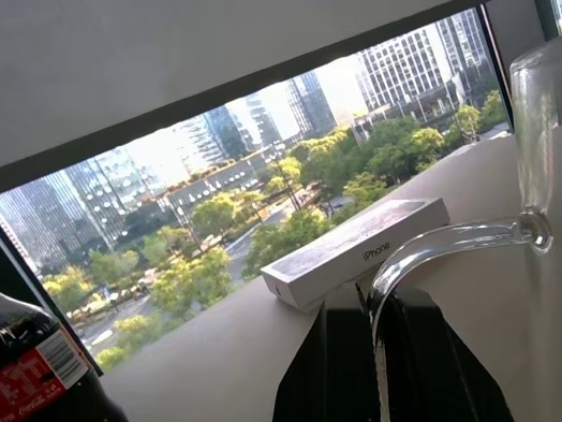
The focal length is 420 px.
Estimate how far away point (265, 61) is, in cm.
55.3
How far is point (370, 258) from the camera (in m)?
0.40
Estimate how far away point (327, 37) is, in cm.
60.7
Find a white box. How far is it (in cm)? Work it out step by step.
Position in the image: (353, 249)
Edges: (276, 294), (442, 201)
Span in pixels = sqrt((442 - 276)**2 + (294 - 201)**2) = 190 px
Physical span ~ 18.9 cm
Depth = focal length * physical span / span in pixels = 420 * 18.9 / 190 = 41.8 cm
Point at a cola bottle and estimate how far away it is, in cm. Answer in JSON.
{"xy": [48, 412], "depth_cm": 22.2}
